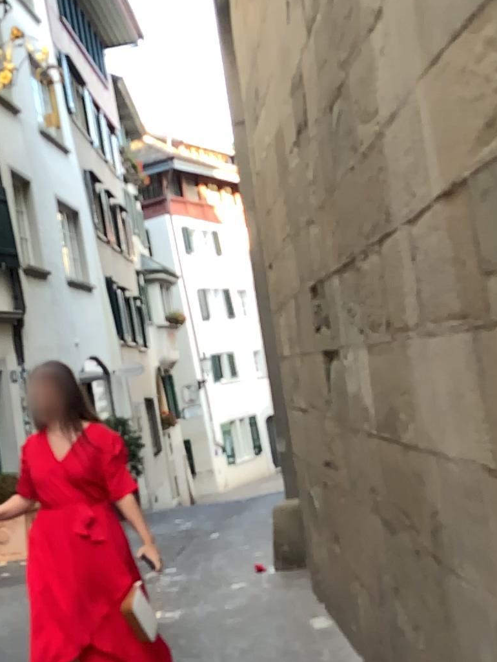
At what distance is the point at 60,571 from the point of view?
13.7ft

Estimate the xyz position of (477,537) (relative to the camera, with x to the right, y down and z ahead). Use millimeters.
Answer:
(525, 471, 2396)

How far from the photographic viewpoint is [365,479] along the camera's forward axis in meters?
3.79

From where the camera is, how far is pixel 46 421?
14.0ft

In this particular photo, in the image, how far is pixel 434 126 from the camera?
2260 millimetres

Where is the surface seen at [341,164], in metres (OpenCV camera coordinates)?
(0.32, -0.57, 3.44)

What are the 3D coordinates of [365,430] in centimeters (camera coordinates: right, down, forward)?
(42, 35, 366)

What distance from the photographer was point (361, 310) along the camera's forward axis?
3436mm

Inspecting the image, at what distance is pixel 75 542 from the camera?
4.18 meters

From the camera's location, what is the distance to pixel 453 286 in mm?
2304

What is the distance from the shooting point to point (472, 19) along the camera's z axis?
75.0 inches

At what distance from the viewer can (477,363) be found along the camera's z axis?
7.22 feet
